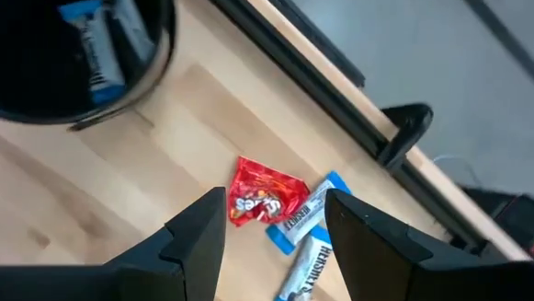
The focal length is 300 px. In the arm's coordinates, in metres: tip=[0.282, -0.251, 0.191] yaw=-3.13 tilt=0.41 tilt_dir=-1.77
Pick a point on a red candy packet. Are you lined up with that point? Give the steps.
Red candy packet: at (268, 193)
Going straight down, the gripper lands at: (249, 178)
Offset right in the image ≈ 0.019 m
Offset up in the image ≈ -0.014 m
Image right, in the arm's axes = (cos(yaw), sin(yaw)) = (cos(-3.13), sin(-3.13)) = (-1.000, -0.012)
Image up, in the arm's axes = (-sin(yaw), cos(yaw)) = (0.012, -1.000)
Move = offset right * image right + offset up * image up = 0.019 * (-1.000, -0.012) + (-0.014) * (0.012, -1.000) = (-0.019, 0.014) m
Target = tip + move = (0.282, -0.251) + (-0.019, 0.014) = (0.263, -0.237) m
Length of the move = sqrt((-0.019)^2 + 0.014^2) = 0.024 m
Lined up (within 0.02 m)? 0.024 >= 0.02, so no
